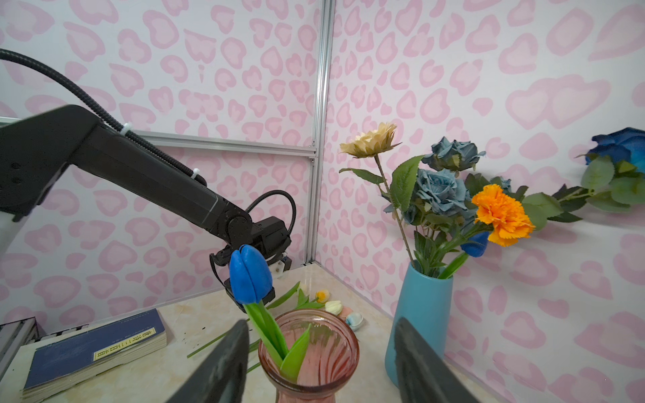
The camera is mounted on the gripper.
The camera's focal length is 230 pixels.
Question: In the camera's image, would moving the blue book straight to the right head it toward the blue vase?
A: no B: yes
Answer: B

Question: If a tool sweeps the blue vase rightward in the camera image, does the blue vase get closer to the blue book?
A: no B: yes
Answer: A

